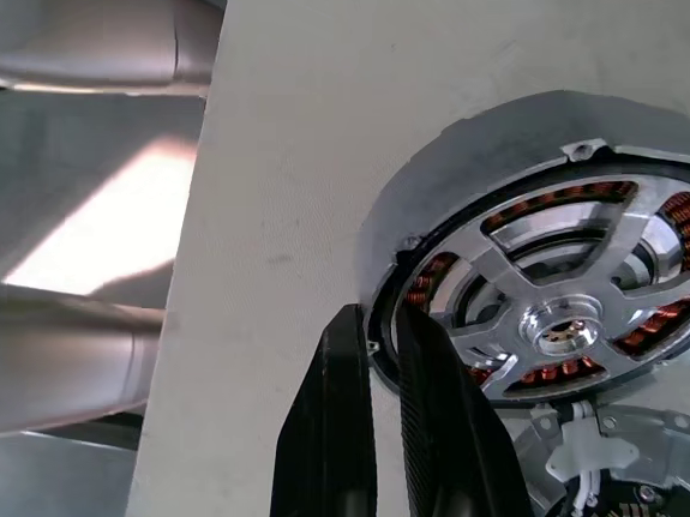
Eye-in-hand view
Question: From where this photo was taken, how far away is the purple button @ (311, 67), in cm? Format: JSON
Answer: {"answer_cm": null}

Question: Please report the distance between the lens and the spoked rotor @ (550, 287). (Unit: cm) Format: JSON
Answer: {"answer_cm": 10.0}

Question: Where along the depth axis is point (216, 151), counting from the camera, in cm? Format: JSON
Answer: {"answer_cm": 15.0}

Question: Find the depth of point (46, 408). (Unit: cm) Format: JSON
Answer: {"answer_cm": 33.9}

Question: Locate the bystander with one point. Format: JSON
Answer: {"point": null}

